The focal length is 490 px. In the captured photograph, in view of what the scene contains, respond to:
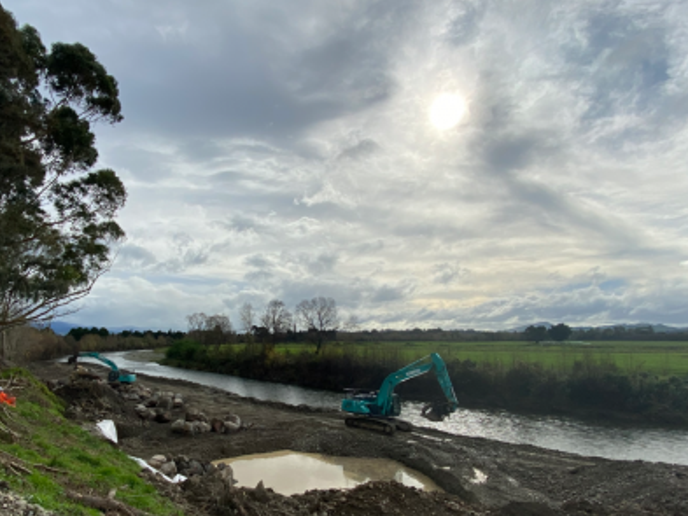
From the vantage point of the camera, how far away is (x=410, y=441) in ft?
69.6

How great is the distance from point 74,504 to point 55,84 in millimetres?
18858

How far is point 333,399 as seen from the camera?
40003 millimetres

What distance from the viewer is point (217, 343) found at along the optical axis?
226 feet

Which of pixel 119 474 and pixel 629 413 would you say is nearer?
pixel 119 474

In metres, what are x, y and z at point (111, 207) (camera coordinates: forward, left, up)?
(20.44, 10.32, 2.24)

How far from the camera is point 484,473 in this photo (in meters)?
17.9

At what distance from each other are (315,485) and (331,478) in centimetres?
100

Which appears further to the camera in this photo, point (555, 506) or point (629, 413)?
point (629, 413)

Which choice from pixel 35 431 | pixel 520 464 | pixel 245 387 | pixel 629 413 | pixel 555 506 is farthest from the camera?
pixel 245 387

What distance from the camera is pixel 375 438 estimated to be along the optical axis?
21.4m

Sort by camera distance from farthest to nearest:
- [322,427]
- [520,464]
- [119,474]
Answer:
[322,427]
[520,464]
[119,474]

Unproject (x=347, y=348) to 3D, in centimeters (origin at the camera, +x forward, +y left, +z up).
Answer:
(4936, -6, -918)

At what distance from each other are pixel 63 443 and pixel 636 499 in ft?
52.9

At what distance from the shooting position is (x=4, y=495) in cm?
521

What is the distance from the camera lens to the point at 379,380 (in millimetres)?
46373

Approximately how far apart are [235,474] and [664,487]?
43.4ft

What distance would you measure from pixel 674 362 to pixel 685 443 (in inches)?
728

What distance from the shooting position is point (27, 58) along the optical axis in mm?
15719

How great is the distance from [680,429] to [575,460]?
14338 millimetres

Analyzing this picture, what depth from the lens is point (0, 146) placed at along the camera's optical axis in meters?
15.2

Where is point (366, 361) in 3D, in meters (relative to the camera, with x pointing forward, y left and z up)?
(47.37, -1.88, -9.94)

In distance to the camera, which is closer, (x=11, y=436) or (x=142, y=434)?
(x=11, y=436)
